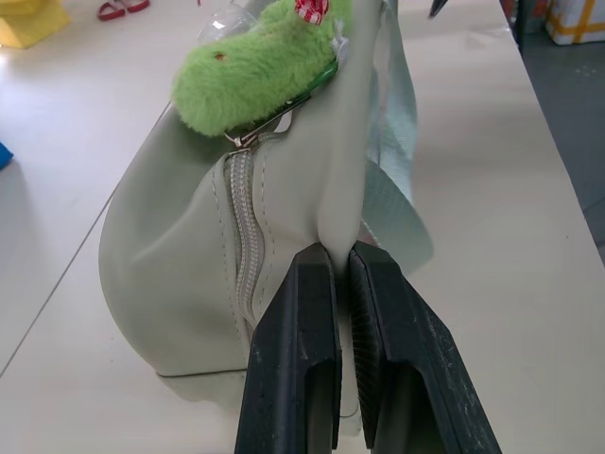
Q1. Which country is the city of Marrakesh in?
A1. Marrakesh is in Morocco.

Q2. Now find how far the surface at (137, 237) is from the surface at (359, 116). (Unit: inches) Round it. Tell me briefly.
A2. ~3 inches

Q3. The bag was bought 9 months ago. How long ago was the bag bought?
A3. 9 months ago

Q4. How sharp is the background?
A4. Slightly blurry

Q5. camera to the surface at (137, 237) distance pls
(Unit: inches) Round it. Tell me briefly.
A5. 5 inches or so.

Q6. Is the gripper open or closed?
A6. The gripper is closed on the fabric of the bag.

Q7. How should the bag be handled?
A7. Hold it firmly by the fabric and lift it slowly so nothing swings or falls out.

